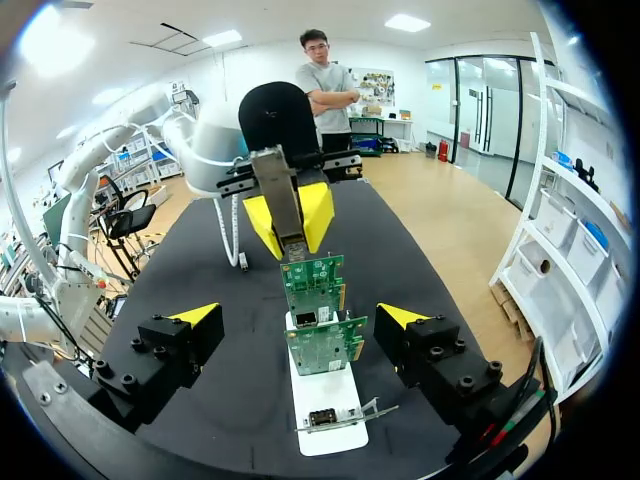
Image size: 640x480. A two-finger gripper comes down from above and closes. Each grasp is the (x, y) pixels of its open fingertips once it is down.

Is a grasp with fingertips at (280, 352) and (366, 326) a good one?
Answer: Yes

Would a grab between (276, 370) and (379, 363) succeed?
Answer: No

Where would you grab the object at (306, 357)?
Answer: [[274, 345], [375, 331]]

